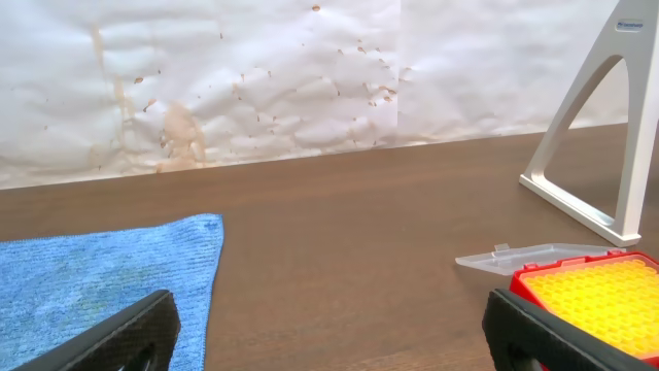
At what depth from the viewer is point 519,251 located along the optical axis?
1.199 ft

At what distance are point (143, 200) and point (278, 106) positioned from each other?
26.4 centimetres

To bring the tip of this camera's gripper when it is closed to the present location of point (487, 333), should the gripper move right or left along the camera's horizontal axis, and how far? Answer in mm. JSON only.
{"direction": "right", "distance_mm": 45}

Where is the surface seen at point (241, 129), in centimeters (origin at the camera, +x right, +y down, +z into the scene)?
(-14.2, -10.1, 58.7)

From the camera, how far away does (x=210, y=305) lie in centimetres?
32.0

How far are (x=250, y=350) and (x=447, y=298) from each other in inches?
7.31

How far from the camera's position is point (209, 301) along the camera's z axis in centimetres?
32.1

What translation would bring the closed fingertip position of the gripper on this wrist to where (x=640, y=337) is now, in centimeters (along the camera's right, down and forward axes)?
(20.4, 6.1, 11.7)

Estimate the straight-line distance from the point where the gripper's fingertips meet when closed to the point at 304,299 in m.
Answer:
0.239

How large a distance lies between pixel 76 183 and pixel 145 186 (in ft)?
0.429

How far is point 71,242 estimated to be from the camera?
16.24 inches

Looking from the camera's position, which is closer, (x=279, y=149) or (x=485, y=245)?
(x=485, y=245)

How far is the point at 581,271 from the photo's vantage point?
265mm

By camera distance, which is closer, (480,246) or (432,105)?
(480,246)

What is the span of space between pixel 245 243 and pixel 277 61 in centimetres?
31.4

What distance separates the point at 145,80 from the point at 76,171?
0.667 ft

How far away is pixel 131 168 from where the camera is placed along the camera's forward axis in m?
0.582

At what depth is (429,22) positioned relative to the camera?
22.37 inches

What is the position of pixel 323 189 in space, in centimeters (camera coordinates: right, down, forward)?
(0.3, 0.3, 51.7)

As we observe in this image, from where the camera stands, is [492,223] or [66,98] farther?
[66,98]

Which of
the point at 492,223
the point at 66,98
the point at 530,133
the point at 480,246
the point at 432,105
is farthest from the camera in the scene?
the point at 530,133

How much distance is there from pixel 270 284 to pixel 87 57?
45.4cm

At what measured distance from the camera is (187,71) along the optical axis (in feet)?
1.756

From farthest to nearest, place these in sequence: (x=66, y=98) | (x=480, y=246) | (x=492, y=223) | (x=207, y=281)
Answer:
(x=66, y=98)
(x=492, y=223)
(x=480, y=246)
(x=207, y=281)

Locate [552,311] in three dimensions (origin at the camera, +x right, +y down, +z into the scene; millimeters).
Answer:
(164, 89, 235)

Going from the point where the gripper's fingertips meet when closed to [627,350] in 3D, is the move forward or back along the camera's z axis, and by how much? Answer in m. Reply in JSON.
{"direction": "forward", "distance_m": 0.109}

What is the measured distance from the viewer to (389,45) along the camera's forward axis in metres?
0.573
